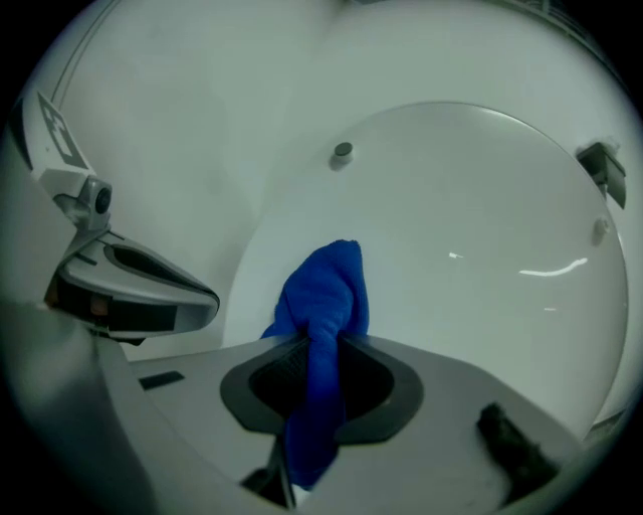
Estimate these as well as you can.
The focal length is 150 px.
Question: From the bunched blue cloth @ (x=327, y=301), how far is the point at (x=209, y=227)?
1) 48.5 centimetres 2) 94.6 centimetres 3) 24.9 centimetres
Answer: 1

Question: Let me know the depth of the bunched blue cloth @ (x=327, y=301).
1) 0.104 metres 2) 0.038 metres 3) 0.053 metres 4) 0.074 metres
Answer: 1

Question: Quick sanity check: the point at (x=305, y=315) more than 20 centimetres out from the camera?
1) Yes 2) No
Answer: 2

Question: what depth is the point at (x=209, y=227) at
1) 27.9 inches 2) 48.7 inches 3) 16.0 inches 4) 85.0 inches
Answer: 3

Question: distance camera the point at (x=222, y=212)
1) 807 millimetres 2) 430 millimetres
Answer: 2

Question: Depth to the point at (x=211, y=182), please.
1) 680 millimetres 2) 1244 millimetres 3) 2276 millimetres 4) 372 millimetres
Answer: 4

